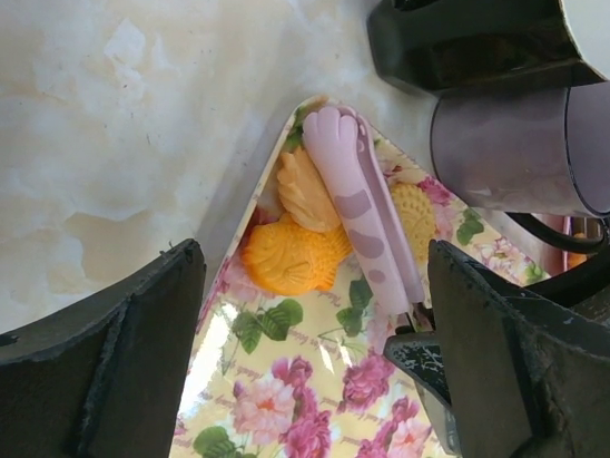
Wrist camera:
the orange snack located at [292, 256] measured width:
2.9 cm
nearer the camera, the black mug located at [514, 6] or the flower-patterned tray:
The black mug
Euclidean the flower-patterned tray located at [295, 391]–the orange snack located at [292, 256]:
7.2 cm
